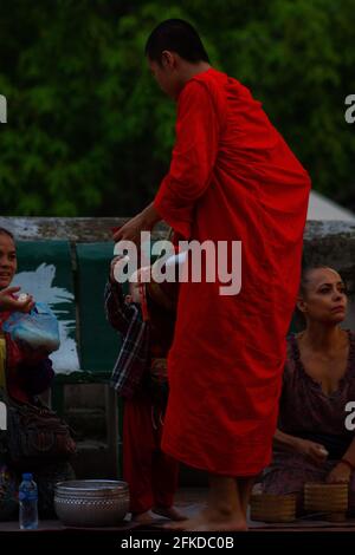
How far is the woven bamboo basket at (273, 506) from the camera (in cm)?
787.9
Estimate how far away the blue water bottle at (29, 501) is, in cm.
780.7
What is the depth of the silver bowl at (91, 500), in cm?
765.7
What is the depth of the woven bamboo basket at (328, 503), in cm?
791.2
